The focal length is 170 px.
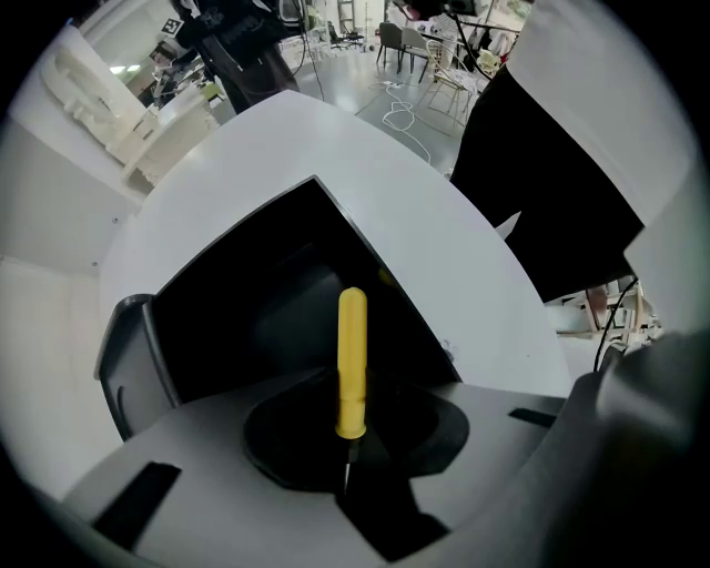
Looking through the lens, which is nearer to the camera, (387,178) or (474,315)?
(474,315)

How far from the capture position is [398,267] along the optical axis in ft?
0.380

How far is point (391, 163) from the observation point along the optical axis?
142mm

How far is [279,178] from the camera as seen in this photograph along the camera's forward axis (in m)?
0.136

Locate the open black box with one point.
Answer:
(250, 298)

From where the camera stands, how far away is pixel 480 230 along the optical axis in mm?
125

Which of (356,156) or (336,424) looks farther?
(356,156)

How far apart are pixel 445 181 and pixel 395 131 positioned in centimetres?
138.9

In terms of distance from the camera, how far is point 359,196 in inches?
5.11

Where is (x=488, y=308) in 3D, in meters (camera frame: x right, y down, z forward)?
(0.102, 0.019, 0.107)

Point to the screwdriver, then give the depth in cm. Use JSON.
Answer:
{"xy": [351, 358], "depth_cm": 10.0}

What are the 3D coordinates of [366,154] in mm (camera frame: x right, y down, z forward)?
(12, -132, 145)

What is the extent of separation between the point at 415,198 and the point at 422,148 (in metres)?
1.276

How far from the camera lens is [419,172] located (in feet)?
0.459

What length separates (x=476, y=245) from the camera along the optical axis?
121 millimetres

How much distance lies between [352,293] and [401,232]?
62mm

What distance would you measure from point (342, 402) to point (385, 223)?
5.13 inches

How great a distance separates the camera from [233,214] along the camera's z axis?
5.04 inches
